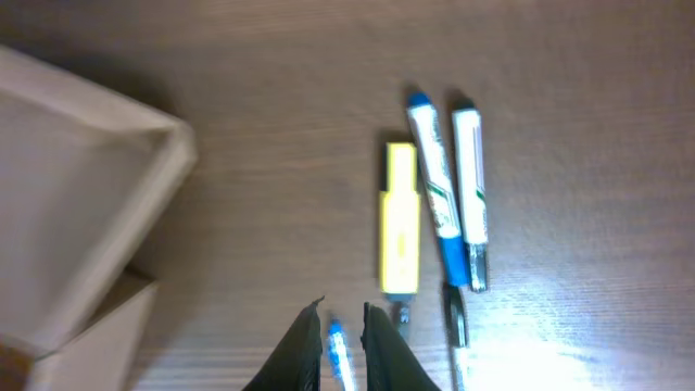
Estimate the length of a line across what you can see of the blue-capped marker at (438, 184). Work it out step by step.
Real size ≈ 14.3 cm
Opposite edges: (417, 94), (463, 286)
Size in the image = √((463 − 417)² + (286 − 94)²) = 197 px
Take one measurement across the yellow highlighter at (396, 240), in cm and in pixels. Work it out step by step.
Real size ≈ 2.7 cm
Opposite edges: (381, 240), (419, 240)
Size in the image = 419 − 381 = 38 px
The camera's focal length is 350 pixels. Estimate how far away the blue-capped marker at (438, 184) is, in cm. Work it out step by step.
Depth = focal length × real size / size in the image = 350 × 14.3 / 197 = 25.4 cm
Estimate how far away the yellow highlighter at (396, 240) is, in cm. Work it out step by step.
Depth = focal length × real size / size in the image = 350 × 2.7 / 38 = 24.9 cm
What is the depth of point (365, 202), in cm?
26.5
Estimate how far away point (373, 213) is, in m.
0.266
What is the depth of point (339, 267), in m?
0.274
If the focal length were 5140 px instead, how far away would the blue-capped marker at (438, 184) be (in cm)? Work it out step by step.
Depth = focal length × real size / size in the image = 5140 × 14.3 / 197 = 373.1 cm
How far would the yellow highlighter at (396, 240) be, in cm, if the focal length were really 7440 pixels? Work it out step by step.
Depth = focal length × real size / size in the image = 7440 × 2.7 / 38 = 528.6 cm
